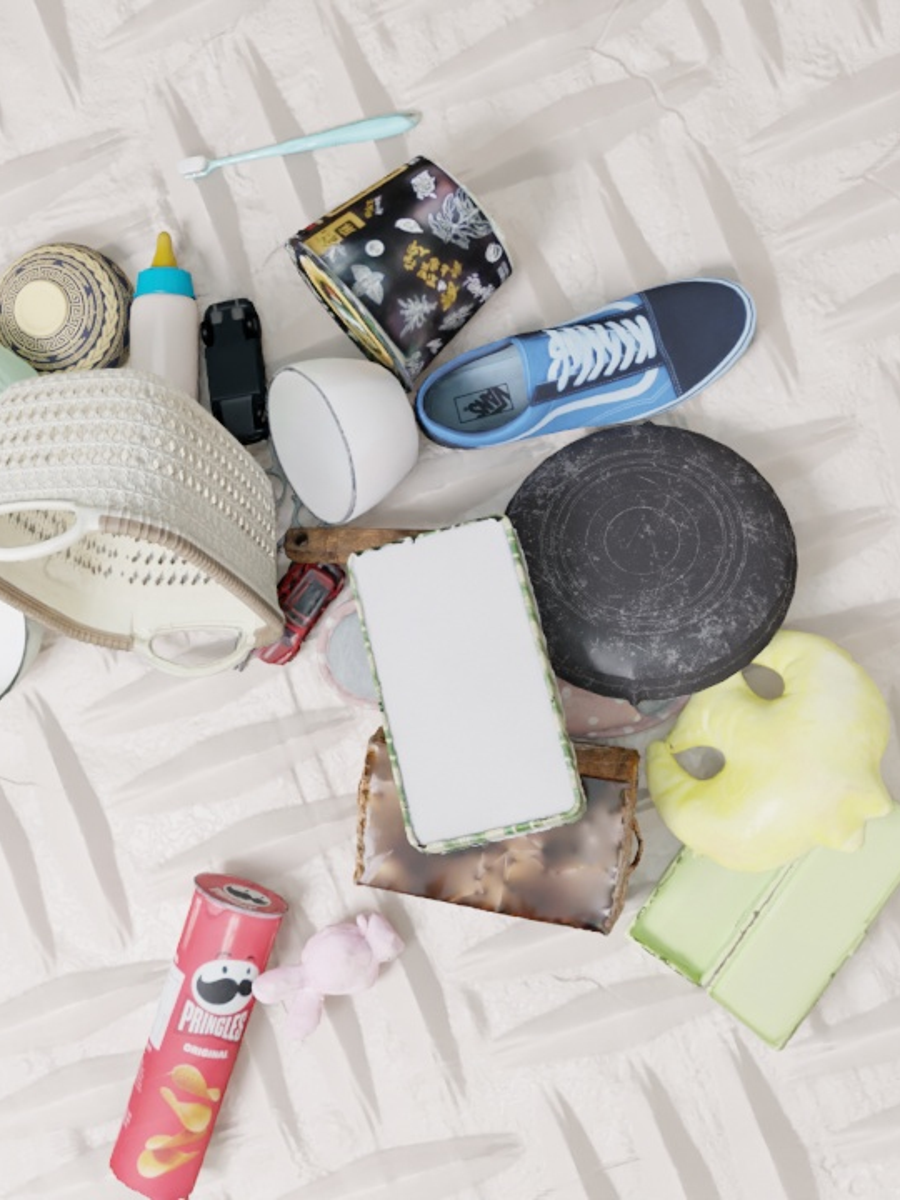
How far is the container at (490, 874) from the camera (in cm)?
105.4
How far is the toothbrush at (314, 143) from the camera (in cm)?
111.5
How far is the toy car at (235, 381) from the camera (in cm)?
111.9
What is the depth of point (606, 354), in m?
0.99
